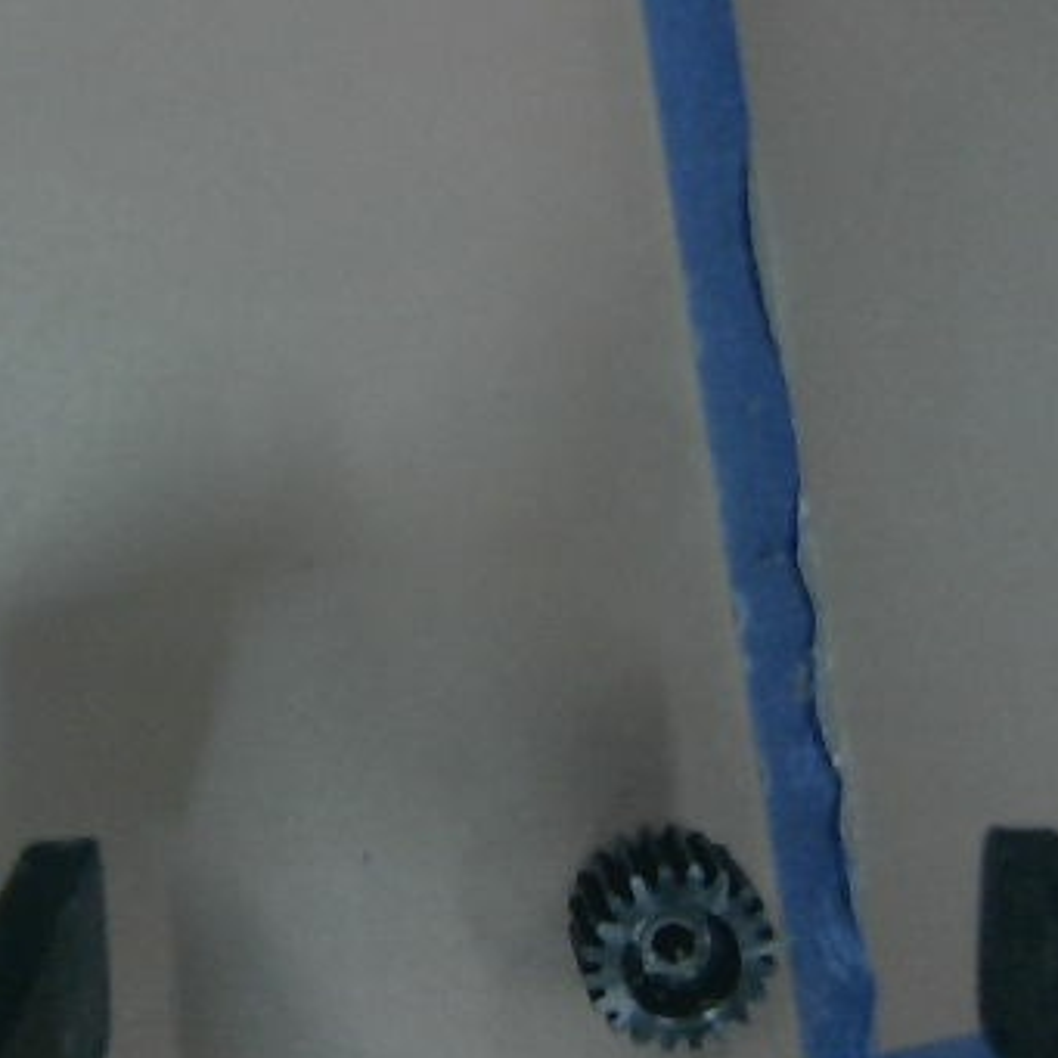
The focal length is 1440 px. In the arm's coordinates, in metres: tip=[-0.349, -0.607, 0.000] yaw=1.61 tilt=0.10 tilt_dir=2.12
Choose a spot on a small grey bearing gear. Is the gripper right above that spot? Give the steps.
Small grey bearing gear: pixel (671, 932)
Where the gripper would land: (524, 844)
Error right in the image ~ 0.016 m
Error up in the image ~ -0.009 m
Image right, in the arm's axes = (cos(yaw), sin(yaw)) = (cos(1.61), sin(1.61)) = (-0.039, 0.999)
Image up, in the arm's axes = (-sin(yaw), cos(yaw)) = (-0.999, -0.039)
Move = error right * image right + error up * image up = 0.016 * (-0.039, 0.999) + (-0.009) * (-0.999, -0.039) = (0.008, 0.016) m
Goal = tip + move = (-0.349, -0.607) + (0.008, 0.016) = (-0.341, -0.591) m
Length of the move = sqrt(0.008**2 + 0.016**2) = 0.018 m
Lined up (within 0.02 m)? 0.018 < 0.02, so yes
